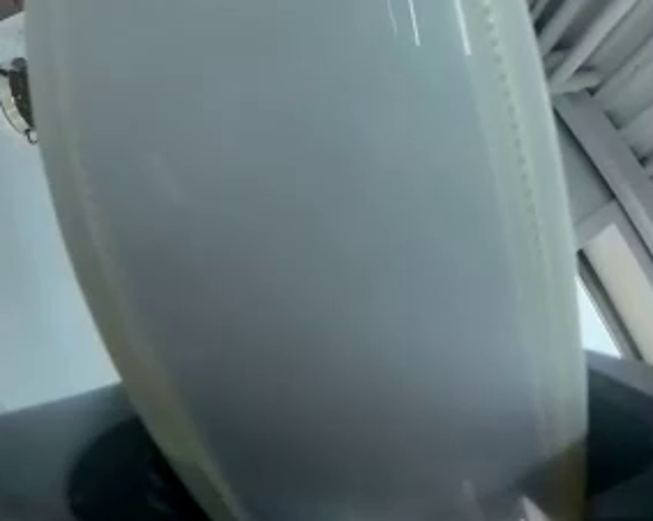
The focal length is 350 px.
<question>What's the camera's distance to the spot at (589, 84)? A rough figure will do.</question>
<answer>1.2 m</answer>
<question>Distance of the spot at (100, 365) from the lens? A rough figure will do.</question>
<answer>0.6 m</answer>
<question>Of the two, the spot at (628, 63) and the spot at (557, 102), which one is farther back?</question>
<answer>the spot at (557, 102)</answer>
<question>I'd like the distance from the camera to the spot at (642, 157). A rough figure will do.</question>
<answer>1.2 m</answer>
